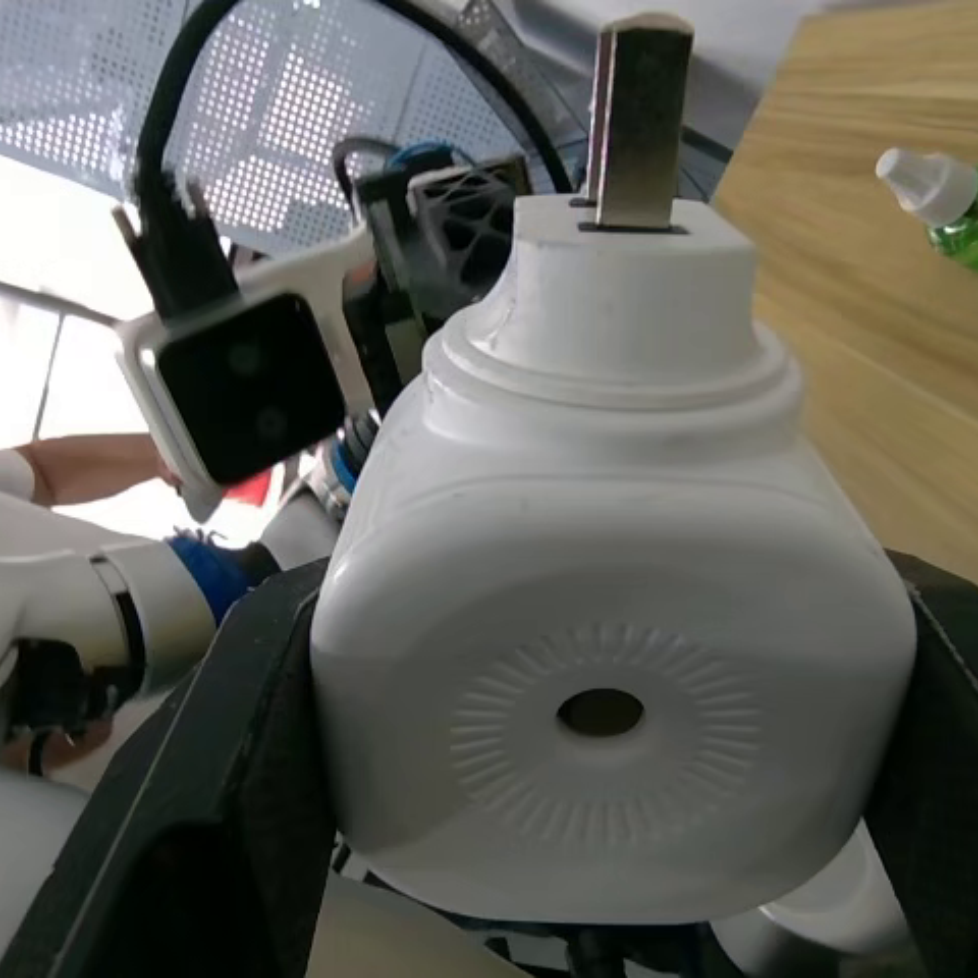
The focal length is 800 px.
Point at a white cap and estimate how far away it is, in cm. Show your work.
Position in the image: (934, 188)
Edges: (879, 159), (970, 205)
Size in pixels = √((970 − 879)² + (205 − 159)²) = 102 px
Actual size ≈ 4.5 cm
Depth = focal length × actual size / size in pixels = 800 × 4.5 / 102 = 35.3 cm
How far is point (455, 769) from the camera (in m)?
0.078
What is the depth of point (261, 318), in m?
0.199
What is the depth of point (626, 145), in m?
0.071
